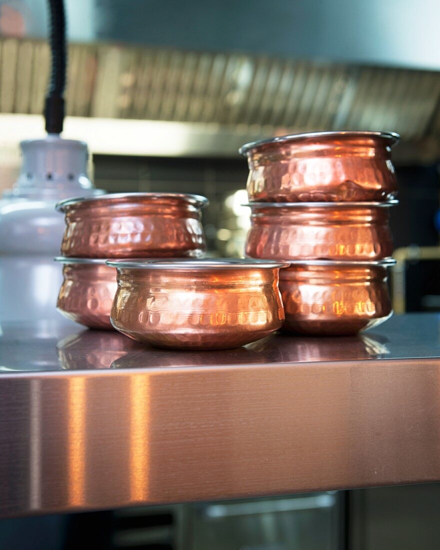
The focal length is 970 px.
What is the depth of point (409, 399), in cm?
73.1
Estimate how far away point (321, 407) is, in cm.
71.7
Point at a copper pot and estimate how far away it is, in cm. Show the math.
Pixel: (197, 302)
Opposite edges: (114, 302), (279, 302)
Apparent span = 279 - 114 = 165 px
True span ~ 12.7 cm
Distance from the camera = focal length * true span / apparent span = 970 * 12.7 / 165 = 74.7 cm
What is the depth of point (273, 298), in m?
0.777
